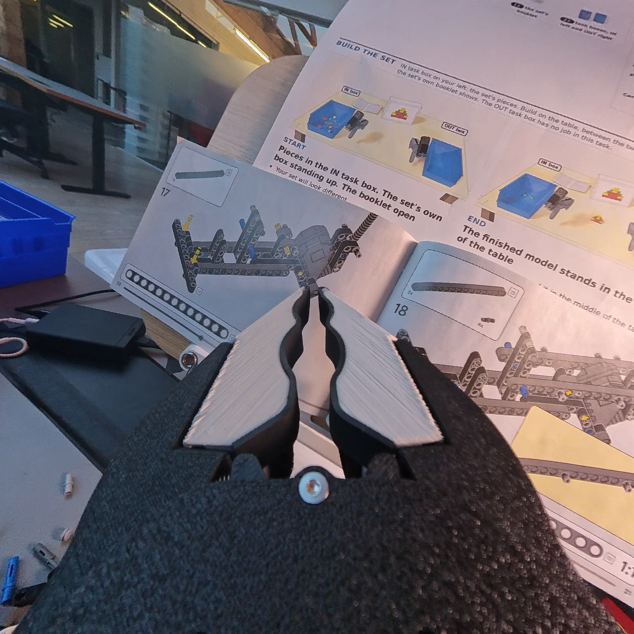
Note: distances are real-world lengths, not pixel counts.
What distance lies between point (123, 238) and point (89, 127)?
345.7cm

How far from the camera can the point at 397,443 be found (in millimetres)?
64

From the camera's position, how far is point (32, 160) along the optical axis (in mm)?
2563

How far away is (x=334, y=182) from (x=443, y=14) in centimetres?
14.1

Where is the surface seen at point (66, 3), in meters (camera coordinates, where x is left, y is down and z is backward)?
(3.685, -4.602, -3.908)

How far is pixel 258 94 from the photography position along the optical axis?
7.52 inches

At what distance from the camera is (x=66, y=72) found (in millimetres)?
4042

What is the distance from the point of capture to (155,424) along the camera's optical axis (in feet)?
0.222

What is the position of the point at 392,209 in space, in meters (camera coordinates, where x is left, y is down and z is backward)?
(-0.048, -0.068, -0.169)

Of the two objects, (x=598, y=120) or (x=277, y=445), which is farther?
(x=598, y=120)

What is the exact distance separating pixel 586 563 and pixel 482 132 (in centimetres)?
25.1

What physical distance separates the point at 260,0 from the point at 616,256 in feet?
15.918

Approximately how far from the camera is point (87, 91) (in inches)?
167.90

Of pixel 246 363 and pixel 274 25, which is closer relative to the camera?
pixel 246 363

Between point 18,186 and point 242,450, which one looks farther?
point 18,186

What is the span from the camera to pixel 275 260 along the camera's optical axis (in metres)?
0.169

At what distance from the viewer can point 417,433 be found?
0.066 m

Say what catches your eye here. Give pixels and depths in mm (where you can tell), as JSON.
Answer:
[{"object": "black box", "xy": [86, 331], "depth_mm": 331}, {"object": "small dark pin", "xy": [313, 287]}, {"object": "open booklet", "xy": [261, 247], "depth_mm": 174}, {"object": "printed instruction sheet", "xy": [463, 113], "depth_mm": 168}, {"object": "blue bin", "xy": [31, 236], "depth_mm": 370}]
